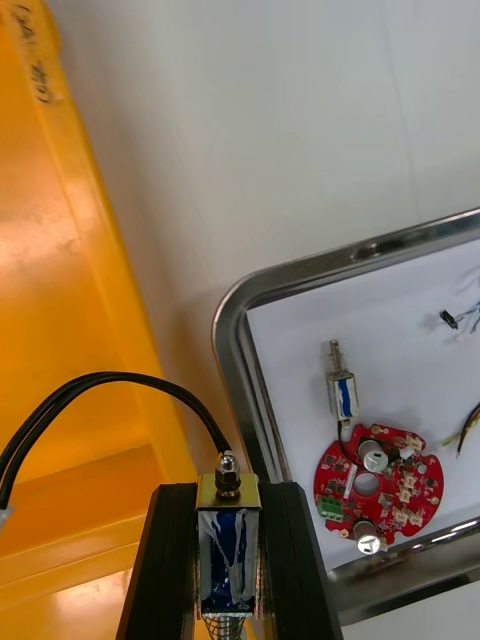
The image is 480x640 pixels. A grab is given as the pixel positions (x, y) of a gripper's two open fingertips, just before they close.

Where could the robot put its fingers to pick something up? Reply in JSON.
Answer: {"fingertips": [[310, 383], [364, 371]]}

